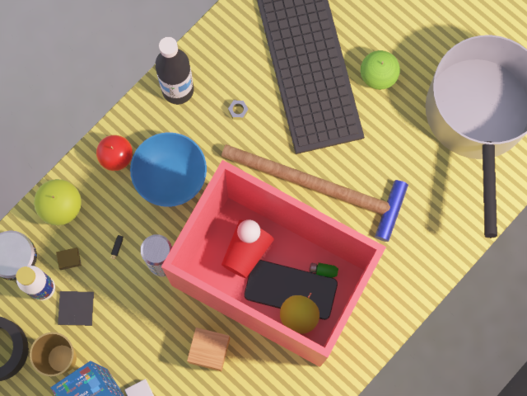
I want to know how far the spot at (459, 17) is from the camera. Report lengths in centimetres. Approximately 209 cm
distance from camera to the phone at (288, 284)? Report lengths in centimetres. Approximately 197 cm
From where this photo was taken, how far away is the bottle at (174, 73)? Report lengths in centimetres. Approximately 190 cm
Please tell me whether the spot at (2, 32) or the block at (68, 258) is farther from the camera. The spot at (2, 32)
